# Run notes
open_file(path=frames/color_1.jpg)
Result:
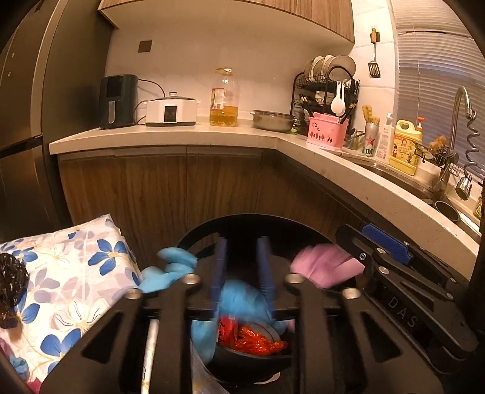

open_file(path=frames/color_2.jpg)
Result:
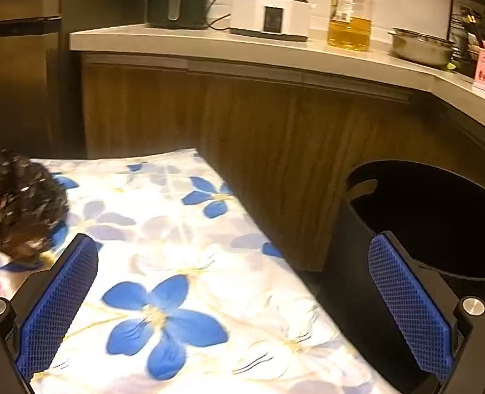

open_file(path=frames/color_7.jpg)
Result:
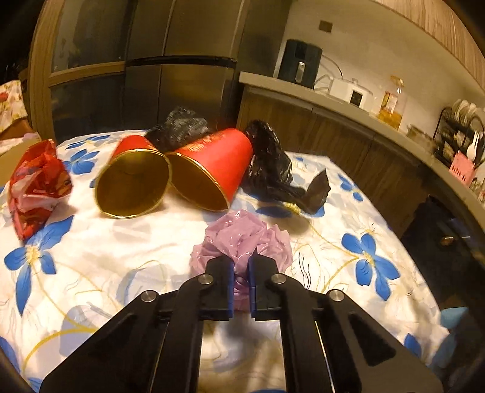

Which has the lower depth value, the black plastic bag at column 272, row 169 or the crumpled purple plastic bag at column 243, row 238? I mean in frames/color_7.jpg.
crumpled purple plastic bag
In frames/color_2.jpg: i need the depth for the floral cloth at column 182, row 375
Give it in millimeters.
206
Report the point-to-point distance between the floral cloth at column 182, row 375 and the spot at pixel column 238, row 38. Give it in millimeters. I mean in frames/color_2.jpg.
813
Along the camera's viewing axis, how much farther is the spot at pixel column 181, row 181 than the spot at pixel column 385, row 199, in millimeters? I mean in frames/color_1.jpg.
451
